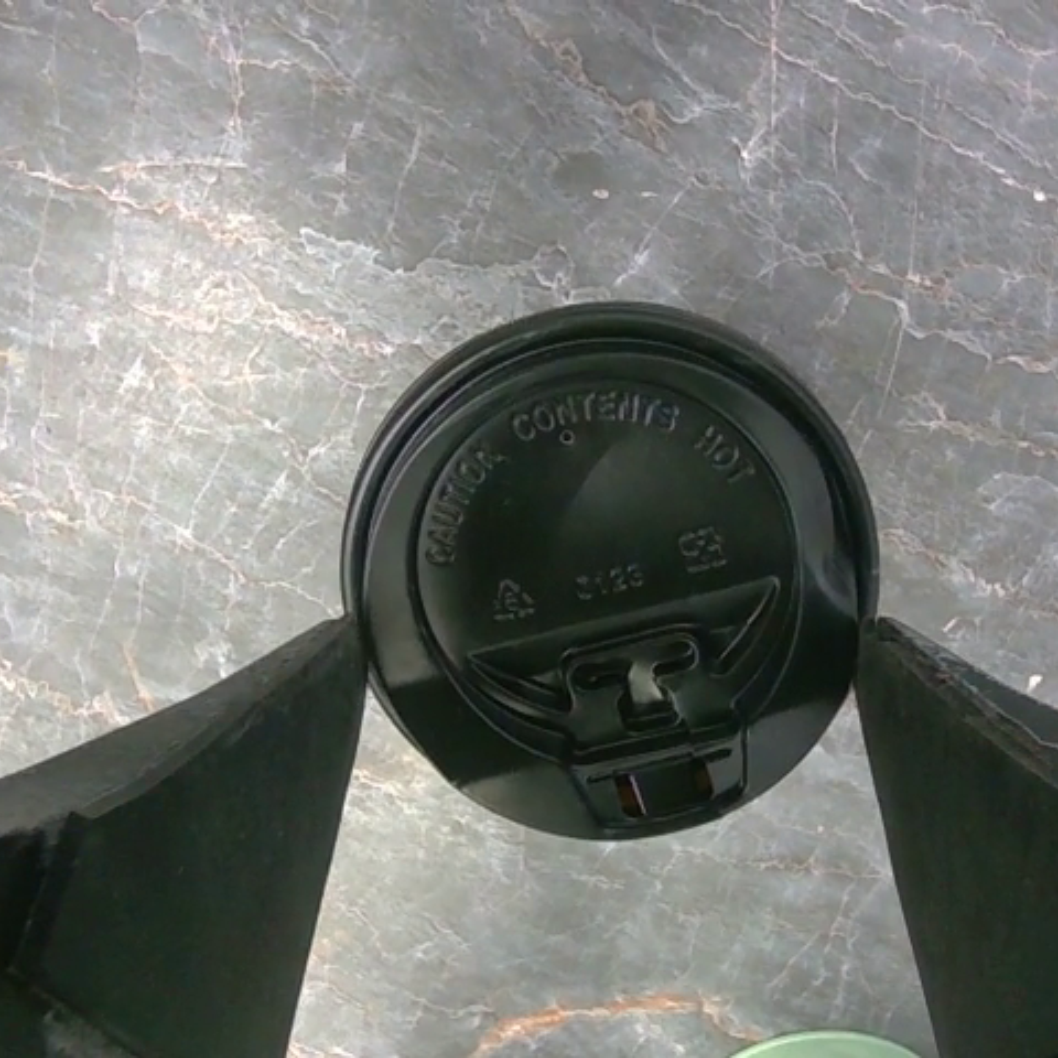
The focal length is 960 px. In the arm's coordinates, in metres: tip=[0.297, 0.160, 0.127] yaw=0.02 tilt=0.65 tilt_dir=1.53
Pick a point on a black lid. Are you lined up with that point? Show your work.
Black lid: pixel (611, 527)
Going straight down, the gripper lands at: (606, 639)
Error right in the picture ≈ 0.001 m
Error up in the picture ≈ 0.018 m
Picture right, in the arm's axes = (cos(yaw), sin(yaw)) = (cos(0.02), sin(0.02)) = (1.000, 0.020)
Picture up, in the arm's axes = (-sin(yaw), cos(yaw)) = (-0.020, 1.000)
Move = error right * picture right + error up * picture up = 0.001 * (1.000, 0.020) + 0.018 * (-0.020, 1.000) = (0.001, 0.018) m
Goal = tip + move = (0.297, 0.160) + (0.001, 0.018) = (0.298, 0.178) m
Distance to move = sqrt(0.001^2 + 0.018^2) = 0.018 m
Lined up (within 0.02 m)? 0.018 < 0.02, so yes
